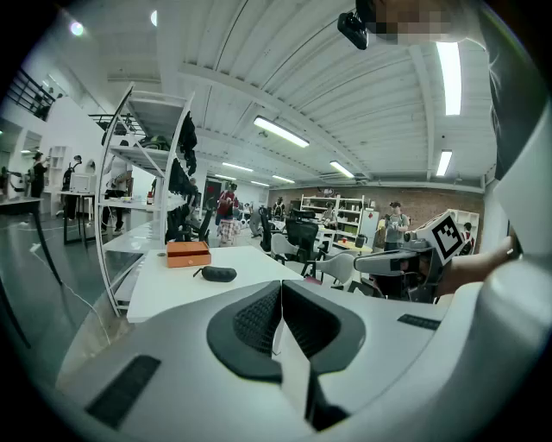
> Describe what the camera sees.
A wide fisheye view shows a large, bright workshop or office with a white ribbed ceiling, strip lights and a brick wall at the back. A white table holds an orange box and a dark rounded case, with the gripper's dark jaws in the foreground. Several people, chairs and shelves are spread around the room.
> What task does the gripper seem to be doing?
Unclear, perhaps handling items on a table
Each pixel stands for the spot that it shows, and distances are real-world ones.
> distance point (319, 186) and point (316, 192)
Roughly 28 centimeters
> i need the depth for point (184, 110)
Roughly 73 centimeters
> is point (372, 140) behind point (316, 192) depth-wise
No
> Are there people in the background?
Yes, several people are standing around the room.
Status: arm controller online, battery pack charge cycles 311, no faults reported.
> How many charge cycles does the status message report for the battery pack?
The battery pack has 311 charge cycles.
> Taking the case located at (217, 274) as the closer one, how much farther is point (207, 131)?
Roughly 227 centimeters
